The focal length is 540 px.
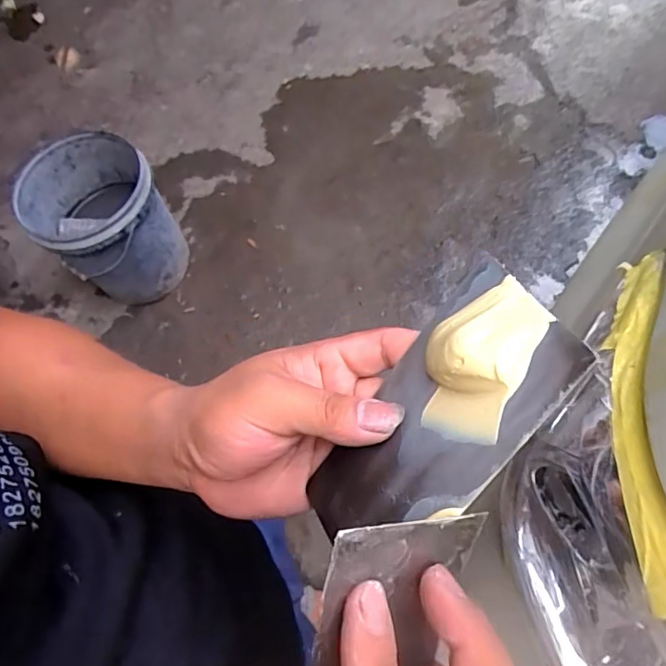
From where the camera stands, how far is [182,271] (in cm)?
152.8

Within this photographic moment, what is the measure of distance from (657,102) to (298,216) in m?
1.159

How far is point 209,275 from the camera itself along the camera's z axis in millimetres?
1594

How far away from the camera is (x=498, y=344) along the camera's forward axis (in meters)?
0.204

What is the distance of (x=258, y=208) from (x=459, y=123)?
673 millimetres

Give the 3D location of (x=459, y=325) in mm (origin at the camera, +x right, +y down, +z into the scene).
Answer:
(51, -3, 217)

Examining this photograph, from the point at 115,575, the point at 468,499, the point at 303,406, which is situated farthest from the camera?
the point at 115,575

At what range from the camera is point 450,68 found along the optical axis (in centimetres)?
173.6

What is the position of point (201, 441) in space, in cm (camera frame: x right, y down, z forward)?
(-5.8, 4.8, 23.7)

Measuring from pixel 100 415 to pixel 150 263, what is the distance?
1.152 metres

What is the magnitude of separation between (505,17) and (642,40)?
449mm

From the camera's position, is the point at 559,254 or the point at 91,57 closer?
the point at 559,254

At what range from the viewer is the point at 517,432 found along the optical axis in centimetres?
19.2

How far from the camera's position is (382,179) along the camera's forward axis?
1.645 metres

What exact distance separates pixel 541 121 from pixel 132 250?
1.243 m

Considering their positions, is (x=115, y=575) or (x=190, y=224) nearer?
(x=115, y=575)

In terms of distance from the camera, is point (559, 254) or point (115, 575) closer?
point (115, 575)

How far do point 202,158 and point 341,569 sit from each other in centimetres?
166.5

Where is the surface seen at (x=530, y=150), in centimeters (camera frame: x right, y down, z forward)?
(58.2, -53.8, 157.5)

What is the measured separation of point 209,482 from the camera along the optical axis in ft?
0.841

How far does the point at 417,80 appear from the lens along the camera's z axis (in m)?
1.705

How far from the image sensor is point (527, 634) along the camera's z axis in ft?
1.361

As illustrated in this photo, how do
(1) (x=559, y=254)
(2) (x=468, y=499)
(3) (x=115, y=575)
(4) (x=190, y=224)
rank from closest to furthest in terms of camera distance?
(2) (x=468, y=499)
(3) (x=115, y=575)
(1) (x=559, y=254)
(4) (x=190, y=224)
